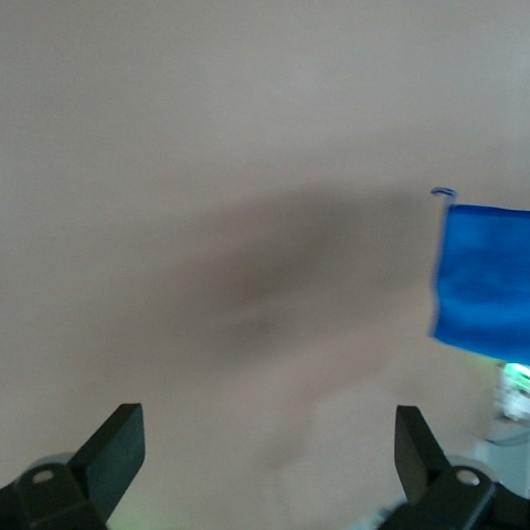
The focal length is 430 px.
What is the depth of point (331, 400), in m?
0.802
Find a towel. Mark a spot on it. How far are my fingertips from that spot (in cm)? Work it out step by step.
Where the fingertips would meet: at (269, 431), depth ≈ 16.4 cm
Towel: at (522, 287), depth ≈ 49.0 cm
Ahead = object depth - fingertip depth = 49.0 - 16.4 = 32.6 cm
Right of the fingertips ≈ 27.1 cm
Down from the fingertips ≈ -4.2 cm
Total distance = √(ahead² + right² + down²) = √(32.6² + 27.1² + (-4.2)²) = 42.6 cm
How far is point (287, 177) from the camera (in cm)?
65.4
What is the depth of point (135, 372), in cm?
61.3
